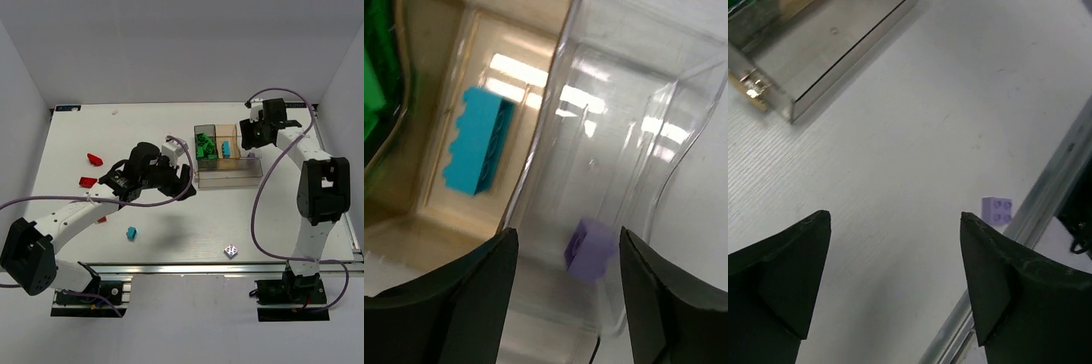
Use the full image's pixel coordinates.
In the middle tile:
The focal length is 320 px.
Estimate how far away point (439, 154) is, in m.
0.221
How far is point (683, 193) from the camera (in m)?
0.223
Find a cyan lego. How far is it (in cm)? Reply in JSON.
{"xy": [479, 152], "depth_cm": 18.7}
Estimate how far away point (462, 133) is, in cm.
18.6
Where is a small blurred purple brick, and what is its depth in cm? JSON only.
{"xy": [589, 251], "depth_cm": 19.7}
